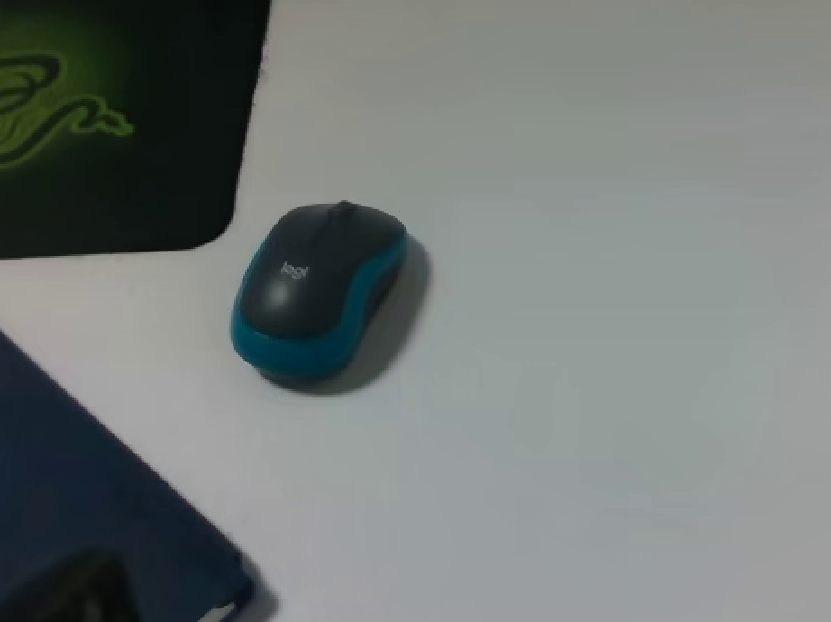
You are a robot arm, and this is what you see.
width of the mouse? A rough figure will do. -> about 2 in
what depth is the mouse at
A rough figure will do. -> about 17 in
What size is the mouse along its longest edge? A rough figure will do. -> about 3 in
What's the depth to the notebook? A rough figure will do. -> about 17 in
